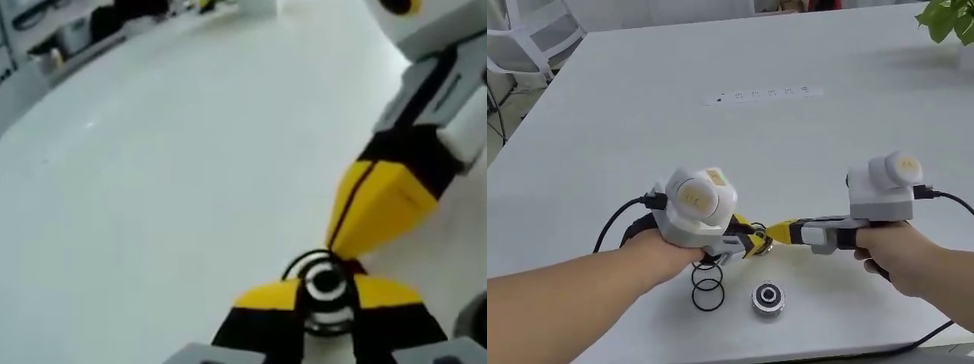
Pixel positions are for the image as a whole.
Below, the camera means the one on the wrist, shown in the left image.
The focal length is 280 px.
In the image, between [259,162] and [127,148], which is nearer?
[259,162]

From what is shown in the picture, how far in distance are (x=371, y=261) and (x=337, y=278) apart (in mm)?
35

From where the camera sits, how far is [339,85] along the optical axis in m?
0.28

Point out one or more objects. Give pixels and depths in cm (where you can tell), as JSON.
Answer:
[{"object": "small metal wheel", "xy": [324, 281], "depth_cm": 11.9}, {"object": "thin black rubber ring", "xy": [302, 263]}]

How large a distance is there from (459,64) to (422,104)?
0.093 feet

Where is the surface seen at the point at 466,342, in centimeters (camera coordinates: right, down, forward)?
(5.3, 4.6, 4.7)

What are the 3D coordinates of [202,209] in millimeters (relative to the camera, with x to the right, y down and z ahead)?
(-31, 20, 206)

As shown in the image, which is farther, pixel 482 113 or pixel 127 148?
pixel 127 148

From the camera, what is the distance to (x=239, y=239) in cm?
17.8

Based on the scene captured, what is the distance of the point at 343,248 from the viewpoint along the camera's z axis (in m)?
0.11

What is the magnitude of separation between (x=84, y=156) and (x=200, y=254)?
253 mm

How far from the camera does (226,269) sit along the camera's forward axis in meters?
0.17

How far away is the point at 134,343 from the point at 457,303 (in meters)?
0.18

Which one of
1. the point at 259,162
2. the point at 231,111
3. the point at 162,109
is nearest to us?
the point at 259,162

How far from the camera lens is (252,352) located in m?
0.07

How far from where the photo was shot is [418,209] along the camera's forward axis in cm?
9.3

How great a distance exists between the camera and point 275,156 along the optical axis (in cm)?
22.5

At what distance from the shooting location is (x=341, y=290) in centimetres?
11.2
